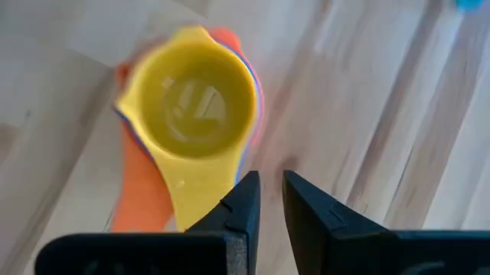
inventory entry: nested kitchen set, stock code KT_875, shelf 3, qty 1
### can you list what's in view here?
colorful nested measuring cups, wood-look surface, black gripper fingers, bit of something blue

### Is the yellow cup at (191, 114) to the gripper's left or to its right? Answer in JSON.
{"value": "left"}

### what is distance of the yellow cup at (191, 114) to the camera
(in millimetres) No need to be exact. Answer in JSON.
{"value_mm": 190}

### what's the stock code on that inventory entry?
KT_875

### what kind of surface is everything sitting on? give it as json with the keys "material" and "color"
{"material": "wood or wood-look", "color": "light greyish brown"}

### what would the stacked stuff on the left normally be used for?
measuring out ingredients

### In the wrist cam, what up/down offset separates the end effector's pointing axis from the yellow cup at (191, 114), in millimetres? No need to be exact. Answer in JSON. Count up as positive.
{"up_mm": 6}

